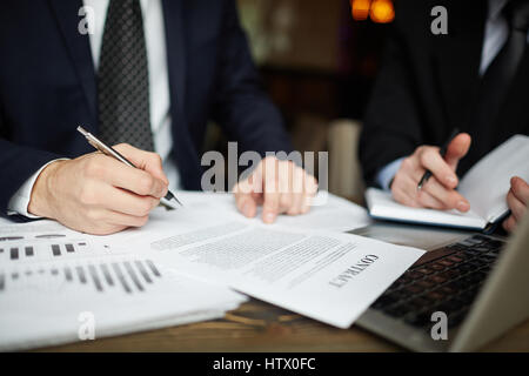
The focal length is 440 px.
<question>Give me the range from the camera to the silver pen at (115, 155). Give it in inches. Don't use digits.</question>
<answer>eighteen inches</answer>
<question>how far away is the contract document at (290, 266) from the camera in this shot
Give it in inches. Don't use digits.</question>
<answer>sixteen inches</answer>
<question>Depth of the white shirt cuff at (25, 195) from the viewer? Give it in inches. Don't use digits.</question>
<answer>nineteen inches</answer>
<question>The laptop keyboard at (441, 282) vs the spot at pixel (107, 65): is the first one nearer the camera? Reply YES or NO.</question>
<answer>YES</answer>
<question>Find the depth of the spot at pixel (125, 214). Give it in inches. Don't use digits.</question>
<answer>eighteen inches</answer>
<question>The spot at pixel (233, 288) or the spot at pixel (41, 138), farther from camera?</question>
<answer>the spot at pixel (41, 138)</answer>
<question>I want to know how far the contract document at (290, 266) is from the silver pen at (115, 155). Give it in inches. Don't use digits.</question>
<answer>eight inches</answer>
